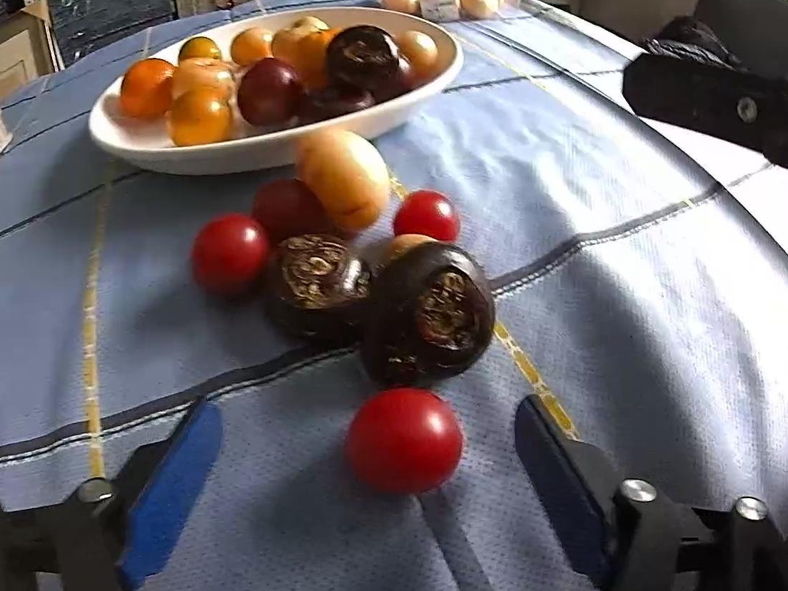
Which is nearer to bumping into the bottom border of the picture: the red tomato near column 405, row 440 or the dark red plum?
the red tomato

Does the part of the white oval bowl near column 196, row 150 fall inside the right half of the frame?
no

If the photo is revealed on screen with a downward wipe, which of the red tomato near column 405, row 440 or the pale yellow fruit near column 344, row 179 shows up first?
the pale yellow fruit

Where would you grab the white oval bowl near column 196, row 150, its left or right side, to pull it in toward the middle of the image?
right

